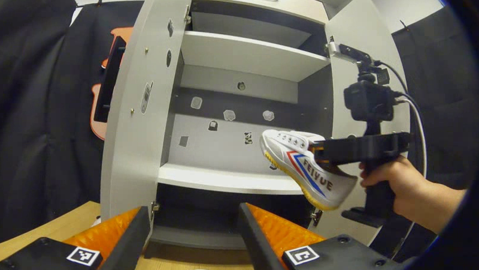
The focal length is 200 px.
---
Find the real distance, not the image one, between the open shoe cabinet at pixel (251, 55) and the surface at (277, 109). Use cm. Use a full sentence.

Measured point to point, the open shoe cabinet at pixel (251, 55) and the surface at (277, 109) are 29.9 centimetres apart.

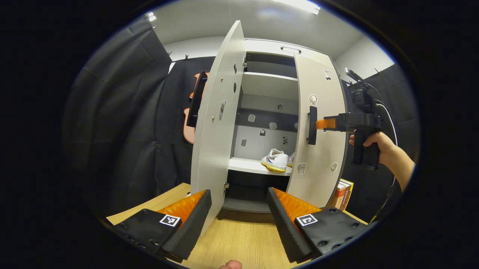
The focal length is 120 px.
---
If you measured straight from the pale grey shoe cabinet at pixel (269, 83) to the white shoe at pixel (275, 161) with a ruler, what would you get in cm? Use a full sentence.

The distance of the pale grey shoe cabinet at pixel (269, 83) from the white shoe at pixel (275, 161) is about 42.2 centimetres.

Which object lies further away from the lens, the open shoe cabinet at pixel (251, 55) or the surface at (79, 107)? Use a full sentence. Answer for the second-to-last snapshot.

Between the open shoe cabinet at pixel (251, 55) and the surface at (79, 107), the more distant from the lens is the surface at (79, 107).

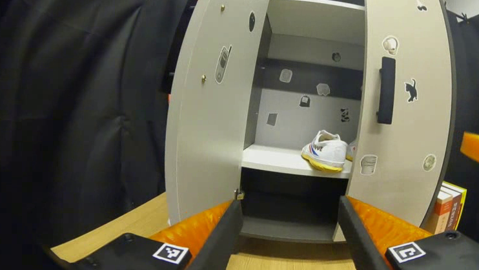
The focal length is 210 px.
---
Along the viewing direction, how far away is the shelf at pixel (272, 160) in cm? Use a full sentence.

The shelf at pixel (272, 160) is at a depth of 49.6 centimetres.

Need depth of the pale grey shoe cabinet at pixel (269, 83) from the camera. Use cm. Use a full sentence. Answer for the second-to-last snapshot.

The z-distance from the camera to the pale grey shoe cabinet at pixel (269, 83) is 53.9 centimetres.

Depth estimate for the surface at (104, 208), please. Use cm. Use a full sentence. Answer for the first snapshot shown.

The distance between the lens and the surface at (104, 208) is 17.8 centimetres.

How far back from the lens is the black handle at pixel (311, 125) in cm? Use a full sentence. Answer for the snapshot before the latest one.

The estimated depth of the black handle at pixel (311, 125) from the camera is 35.1 centimetres.

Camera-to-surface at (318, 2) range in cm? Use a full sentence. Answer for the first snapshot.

The camera depth at the surface at (318, 2) is 51.1 centimetres.

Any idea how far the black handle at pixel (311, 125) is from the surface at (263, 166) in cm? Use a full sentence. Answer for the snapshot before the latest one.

The direct distance between the black handle at pixel (311, 125) and the surface at (263, 166) works out to 29.5 centimetres.

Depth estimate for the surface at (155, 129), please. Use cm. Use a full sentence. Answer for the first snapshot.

Seen from the camera, the surface at (155, 129) lies at a depth of 35.3 centimetres.

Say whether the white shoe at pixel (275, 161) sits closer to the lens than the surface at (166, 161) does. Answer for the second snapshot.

Yes

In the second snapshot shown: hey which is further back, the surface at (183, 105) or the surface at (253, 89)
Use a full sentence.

Of the two, the surface at (183, 105) and the surface at (253, 89), the farther is the surface at (183, 105).

